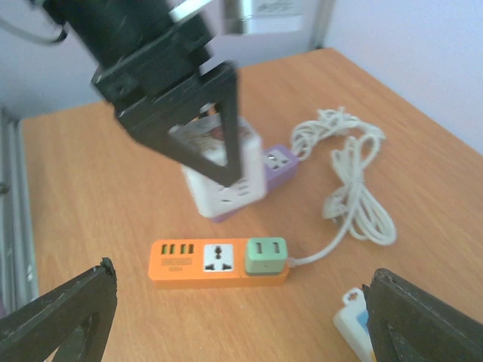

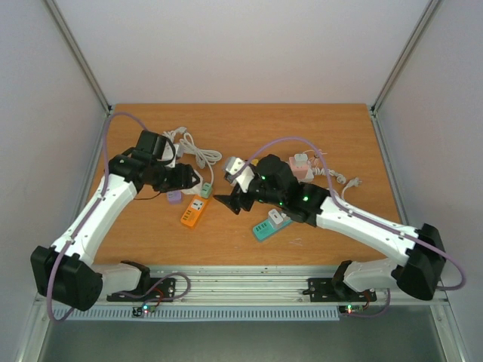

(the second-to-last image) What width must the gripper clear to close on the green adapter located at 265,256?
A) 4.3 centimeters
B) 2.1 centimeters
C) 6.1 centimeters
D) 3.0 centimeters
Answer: A
